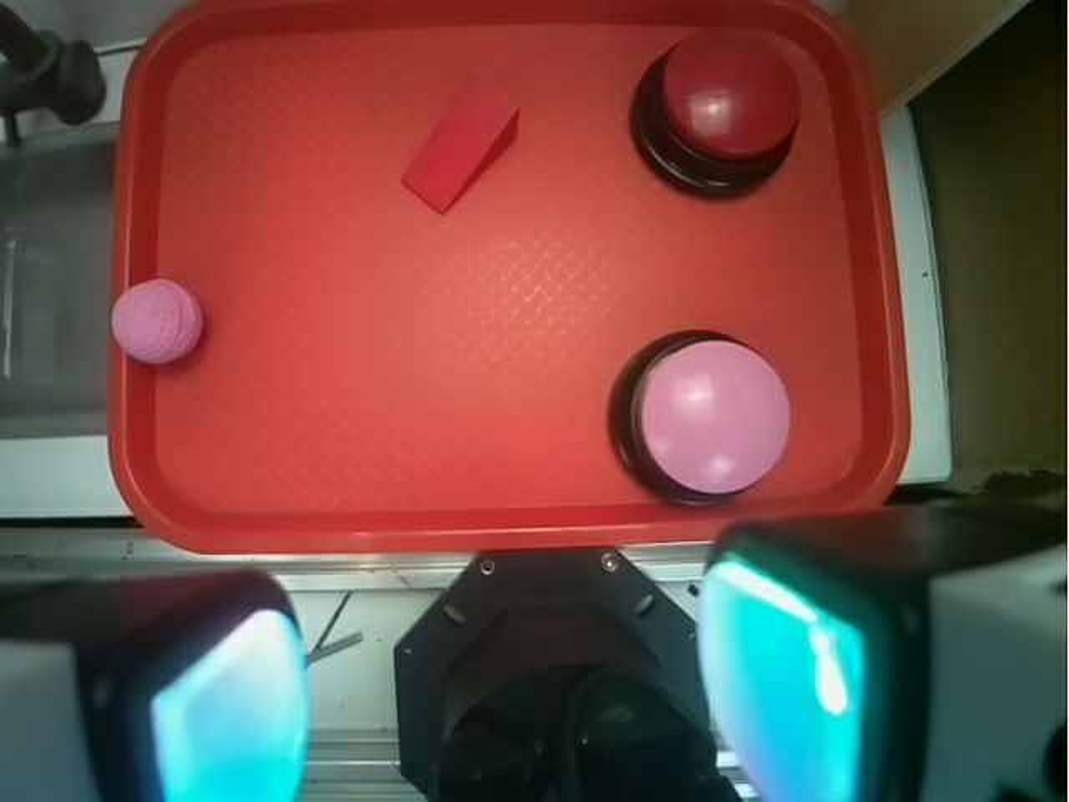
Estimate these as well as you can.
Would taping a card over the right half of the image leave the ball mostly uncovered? yes
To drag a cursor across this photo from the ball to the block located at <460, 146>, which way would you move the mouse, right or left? right
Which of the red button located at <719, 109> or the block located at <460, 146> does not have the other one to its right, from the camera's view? the red button
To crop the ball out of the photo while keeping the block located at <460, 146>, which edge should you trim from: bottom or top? bottom
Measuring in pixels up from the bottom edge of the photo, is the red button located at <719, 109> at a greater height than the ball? yes
